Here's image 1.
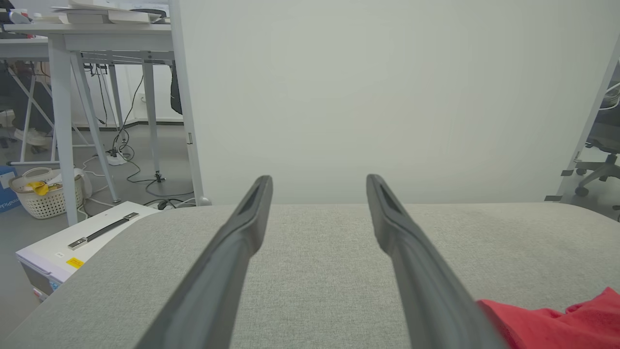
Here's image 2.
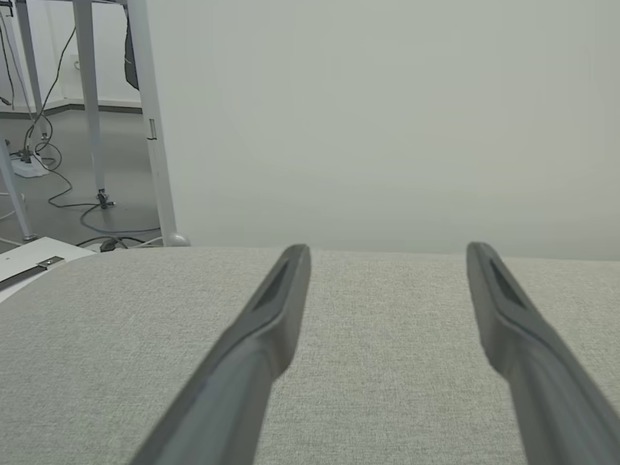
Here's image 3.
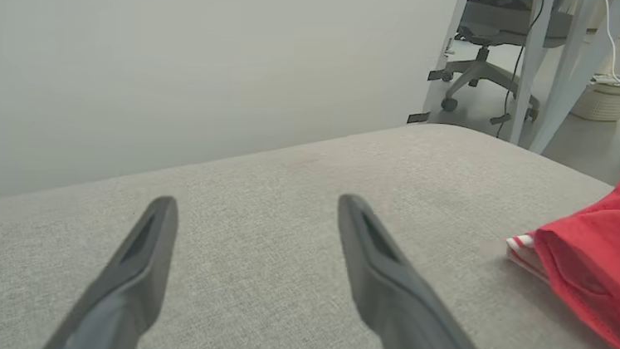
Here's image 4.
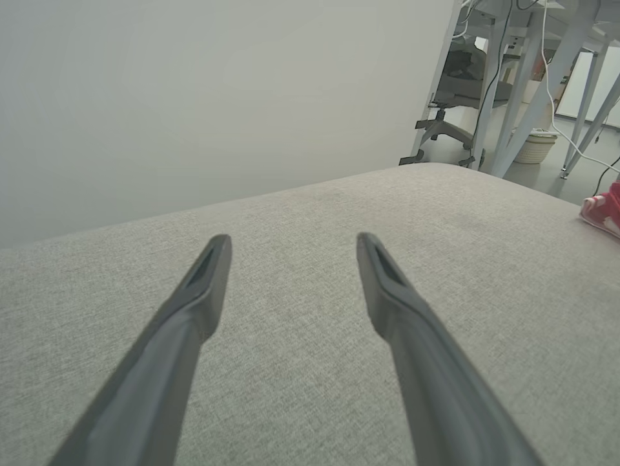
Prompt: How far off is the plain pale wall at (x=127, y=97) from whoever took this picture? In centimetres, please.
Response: 35 centimeters

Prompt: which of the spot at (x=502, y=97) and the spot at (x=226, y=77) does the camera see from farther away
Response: The spot at (x=502, y=97)

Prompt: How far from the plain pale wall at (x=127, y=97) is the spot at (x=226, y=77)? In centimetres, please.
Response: 13 centimeters

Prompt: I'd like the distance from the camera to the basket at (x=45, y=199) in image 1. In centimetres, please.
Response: 94 centimeters

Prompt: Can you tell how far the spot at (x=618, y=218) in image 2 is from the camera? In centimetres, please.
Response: 59 centimeters

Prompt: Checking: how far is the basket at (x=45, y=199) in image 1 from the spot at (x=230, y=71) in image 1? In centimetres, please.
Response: 107 centimeters

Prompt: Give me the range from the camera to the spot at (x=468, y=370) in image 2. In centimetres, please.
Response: 28 centimeters

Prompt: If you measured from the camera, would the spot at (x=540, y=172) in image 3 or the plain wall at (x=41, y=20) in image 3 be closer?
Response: The plain wall at (x=41, y=20) in image 3

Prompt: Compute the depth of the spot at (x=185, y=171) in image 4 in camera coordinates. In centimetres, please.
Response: 44 centimeters

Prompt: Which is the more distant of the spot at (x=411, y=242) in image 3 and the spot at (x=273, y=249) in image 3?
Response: The spot at (x=411, y=242) in image 3

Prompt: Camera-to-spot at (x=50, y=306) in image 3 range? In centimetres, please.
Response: 20 centimeters

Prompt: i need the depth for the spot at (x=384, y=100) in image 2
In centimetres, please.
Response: 55 centimeters

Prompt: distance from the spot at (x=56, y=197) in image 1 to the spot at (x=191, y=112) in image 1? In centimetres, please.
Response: 93 centimeters

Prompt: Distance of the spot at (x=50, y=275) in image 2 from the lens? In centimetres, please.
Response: 45 centimeters

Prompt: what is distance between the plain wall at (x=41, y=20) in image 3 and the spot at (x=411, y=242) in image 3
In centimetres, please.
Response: 42 centimeters

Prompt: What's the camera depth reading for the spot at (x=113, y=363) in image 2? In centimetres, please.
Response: 31 centimeters

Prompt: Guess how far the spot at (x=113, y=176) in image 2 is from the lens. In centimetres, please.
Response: 178 centimeters

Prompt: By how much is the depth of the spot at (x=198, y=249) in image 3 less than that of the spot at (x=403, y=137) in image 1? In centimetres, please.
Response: 35 centimeters

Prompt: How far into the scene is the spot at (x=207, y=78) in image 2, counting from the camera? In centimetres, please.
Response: 56 centimeters

